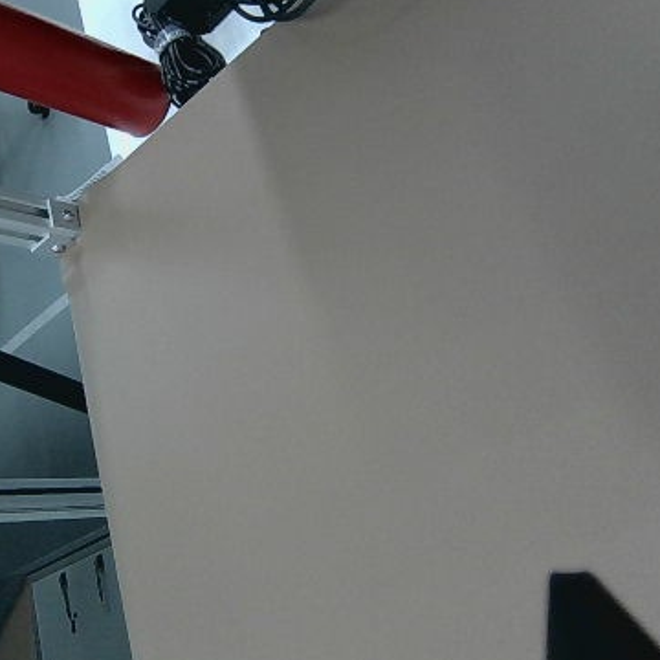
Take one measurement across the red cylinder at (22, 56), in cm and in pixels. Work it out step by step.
Physical span ≈ 6.3 cm
Edge pixels: (7, 94), (40, 16)
Apparent span = √((40 − 7)² + (94 − 16)²) = 85 px
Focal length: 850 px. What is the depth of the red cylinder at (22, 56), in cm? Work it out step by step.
Distance from the camera = focal length × physical span ÷ apparent span = 850 × 6.3 ÷ 85 = 63.0 cm
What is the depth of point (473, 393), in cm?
42.9
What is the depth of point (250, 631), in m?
0.521
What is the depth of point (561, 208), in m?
0.409
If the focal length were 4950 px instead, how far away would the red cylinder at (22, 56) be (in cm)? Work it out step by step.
Distance from the camera = focal length × physical span ÷ apparent span = 4950 × 6.3 ÷ 85 = 366.9 cm
